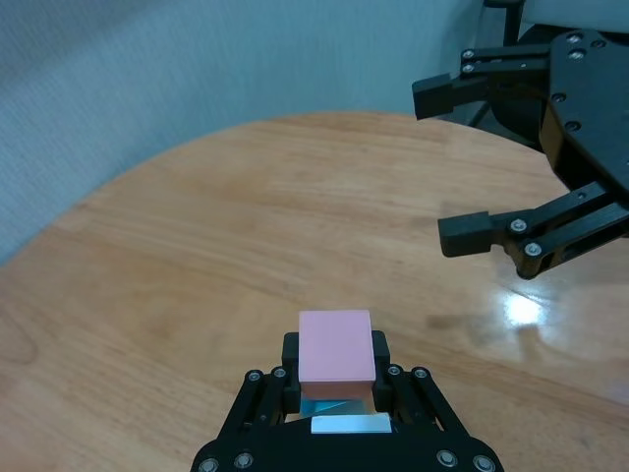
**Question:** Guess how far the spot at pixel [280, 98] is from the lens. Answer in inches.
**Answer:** approximately 22.8 inches

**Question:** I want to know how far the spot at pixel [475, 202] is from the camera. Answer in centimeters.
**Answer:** approximately 31.4 centimeters

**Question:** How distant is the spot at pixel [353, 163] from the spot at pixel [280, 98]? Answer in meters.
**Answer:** approximately 0.271 meters

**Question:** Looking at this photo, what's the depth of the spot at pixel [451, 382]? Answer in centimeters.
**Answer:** approximately 23.4 centimeters

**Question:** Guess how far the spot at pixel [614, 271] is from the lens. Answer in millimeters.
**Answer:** approximately 258 millimeters

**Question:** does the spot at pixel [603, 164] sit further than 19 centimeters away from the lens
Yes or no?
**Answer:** no

